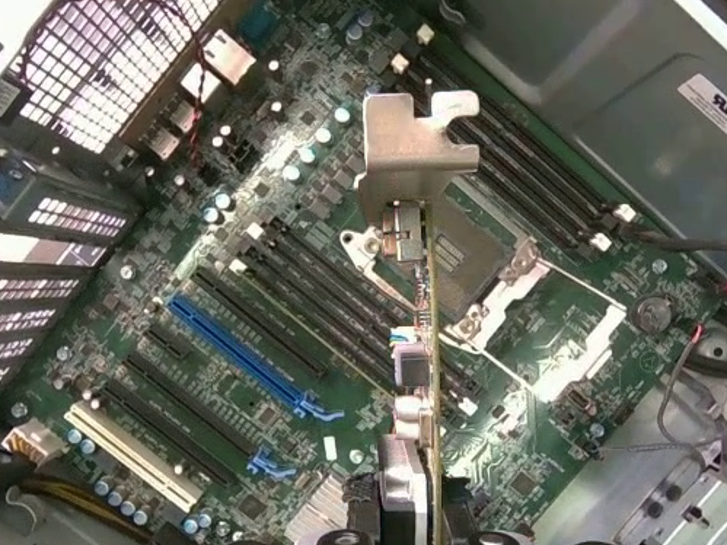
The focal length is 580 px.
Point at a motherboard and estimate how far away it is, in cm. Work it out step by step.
Location: (216, 382)
Edges: (190, 535), (523, 105)
Size in the image = sqrt((523 - 190)^2 + (535 - 105)^2) = 544 px
True size: about 30.6 cm
Distance from the camera = focal length * true size / size in the image = 580 * 30.6 / 544 = 32.6 cm
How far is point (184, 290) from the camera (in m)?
0.32
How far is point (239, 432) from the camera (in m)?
0.33
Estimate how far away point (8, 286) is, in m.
0.24
